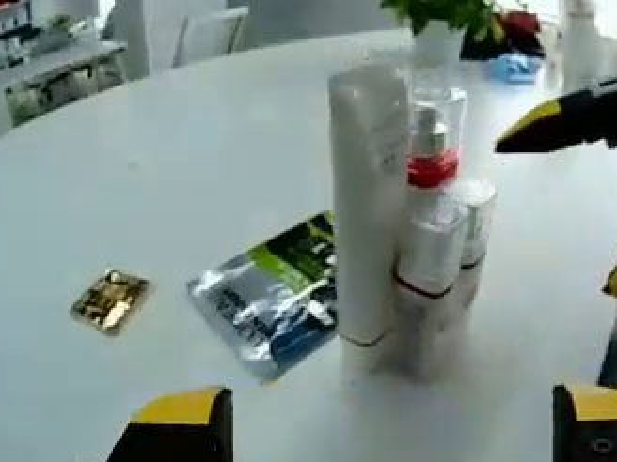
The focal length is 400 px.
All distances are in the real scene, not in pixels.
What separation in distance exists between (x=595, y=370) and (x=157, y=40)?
2.841 meters

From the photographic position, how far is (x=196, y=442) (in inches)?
3.28

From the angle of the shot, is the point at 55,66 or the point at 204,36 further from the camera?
the point at 55,66

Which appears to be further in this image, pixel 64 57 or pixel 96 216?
pixel 64 57

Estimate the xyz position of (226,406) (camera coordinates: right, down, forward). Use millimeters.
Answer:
(-25, 49, 104)

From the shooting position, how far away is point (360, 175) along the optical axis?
16.1 centimetres

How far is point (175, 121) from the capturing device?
2.181ft

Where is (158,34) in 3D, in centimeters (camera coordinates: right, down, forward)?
(-106.6, -129.6, 233.5)

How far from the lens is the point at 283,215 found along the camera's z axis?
15.79 inches

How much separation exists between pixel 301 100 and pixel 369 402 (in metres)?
0.598

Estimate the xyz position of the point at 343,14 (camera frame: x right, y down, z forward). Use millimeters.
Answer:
(197, -1543, 2534)

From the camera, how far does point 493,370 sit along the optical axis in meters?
0.234

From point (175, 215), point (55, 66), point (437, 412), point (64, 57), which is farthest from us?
point (64, 57)

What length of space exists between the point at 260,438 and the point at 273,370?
0.164 ft

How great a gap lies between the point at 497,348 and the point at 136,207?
39.6cm

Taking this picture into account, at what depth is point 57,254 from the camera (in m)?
0.370

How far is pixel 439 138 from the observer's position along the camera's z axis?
19.7 centimetres

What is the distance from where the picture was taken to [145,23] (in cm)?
222.6

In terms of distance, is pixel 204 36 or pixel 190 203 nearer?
pixel 190 203

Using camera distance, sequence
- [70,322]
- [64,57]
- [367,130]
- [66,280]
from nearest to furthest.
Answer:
[367,130] < [70,322] < [66,280] < [64,57]

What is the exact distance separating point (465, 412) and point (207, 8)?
2968 millimetres

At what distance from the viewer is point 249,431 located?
0.714ft

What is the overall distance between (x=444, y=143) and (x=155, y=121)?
61.9 cm
